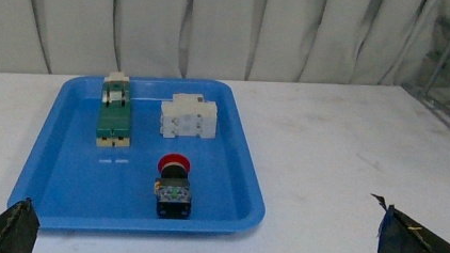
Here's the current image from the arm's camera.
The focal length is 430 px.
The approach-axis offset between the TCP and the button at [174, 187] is 10.9 inches.
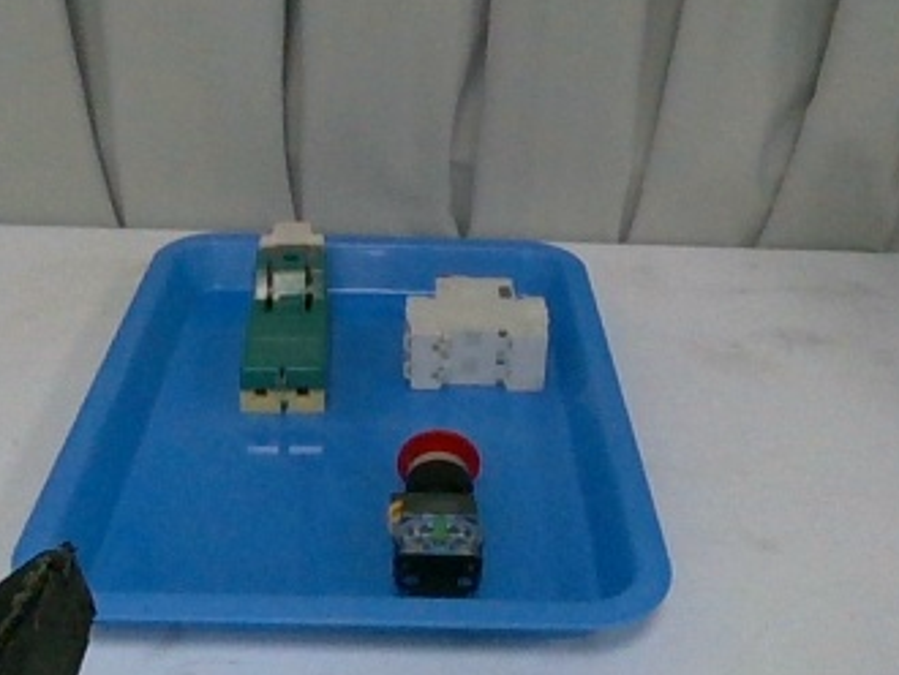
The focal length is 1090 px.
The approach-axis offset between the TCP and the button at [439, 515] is 10.9 inches.
